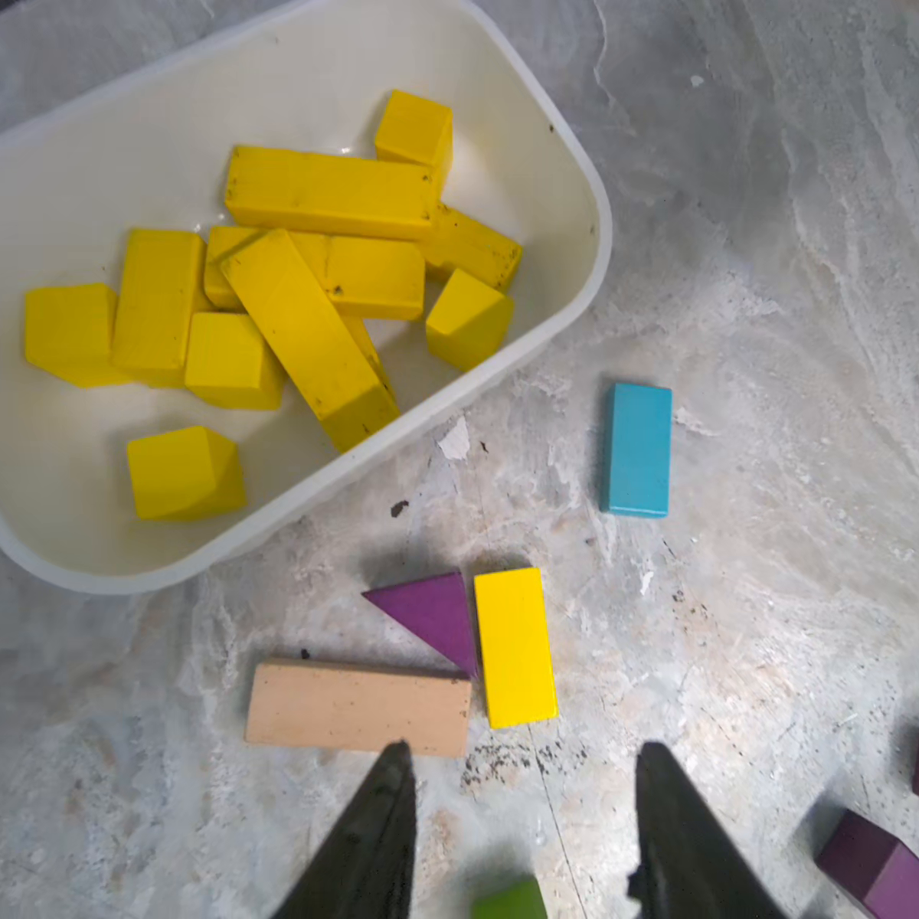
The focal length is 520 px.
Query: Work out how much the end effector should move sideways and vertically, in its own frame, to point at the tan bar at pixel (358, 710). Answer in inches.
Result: left 2.7 in / down 3.6 in
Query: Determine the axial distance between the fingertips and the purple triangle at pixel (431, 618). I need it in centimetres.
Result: 9.9 cm
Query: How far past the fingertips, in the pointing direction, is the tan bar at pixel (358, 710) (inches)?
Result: 3.4 in
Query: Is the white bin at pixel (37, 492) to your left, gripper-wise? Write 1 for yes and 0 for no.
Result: 1
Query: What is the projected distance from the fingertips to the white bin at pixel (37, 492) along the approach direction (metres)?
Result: 0.099 m
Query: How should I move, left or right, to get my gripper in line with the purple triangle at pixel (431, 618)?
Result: left
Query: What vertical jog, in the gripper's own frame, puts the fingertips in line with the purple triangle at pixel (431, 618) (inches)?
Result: down 2.2 in
